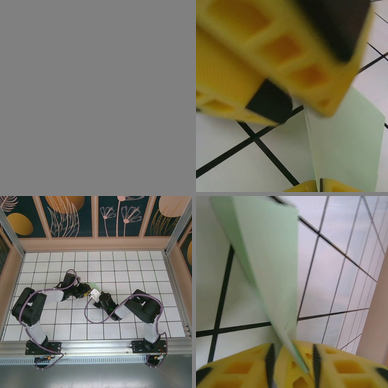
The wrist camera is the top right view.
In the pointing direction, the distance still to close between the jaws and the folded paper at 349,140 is 6.1cm.
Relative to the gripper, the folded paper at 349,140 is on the right.
